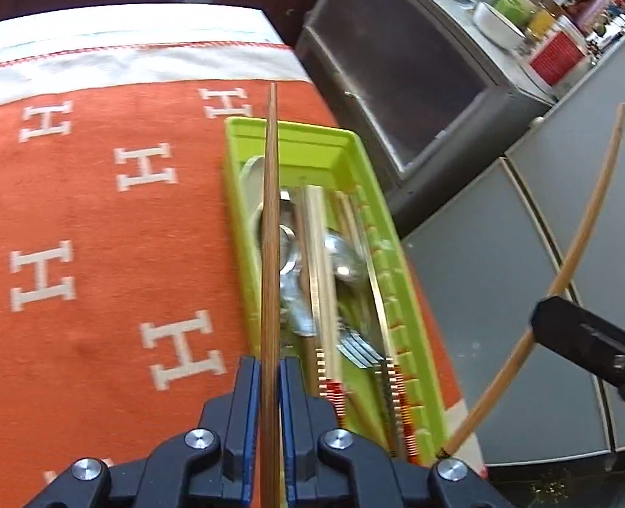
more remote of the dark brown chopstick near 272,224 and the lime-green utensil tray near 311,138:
The lime-green utensil tray
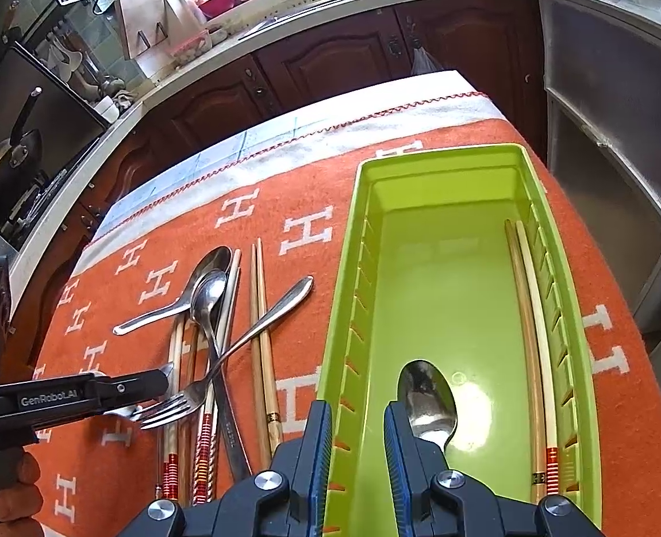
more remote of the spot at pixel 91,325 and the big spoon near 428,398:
The spot at pixel 91,325
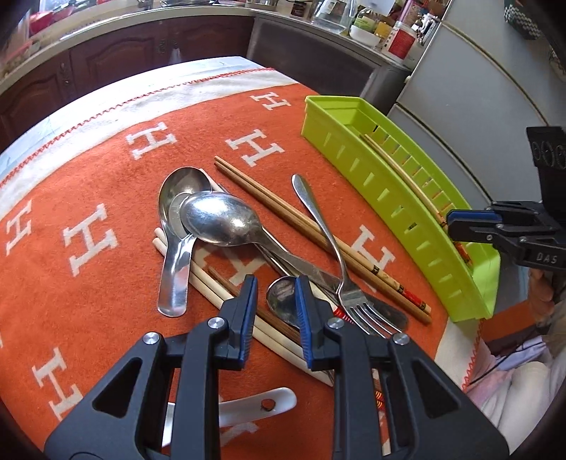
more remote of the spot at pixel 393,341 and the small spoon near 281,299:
The small spoon near 281,299
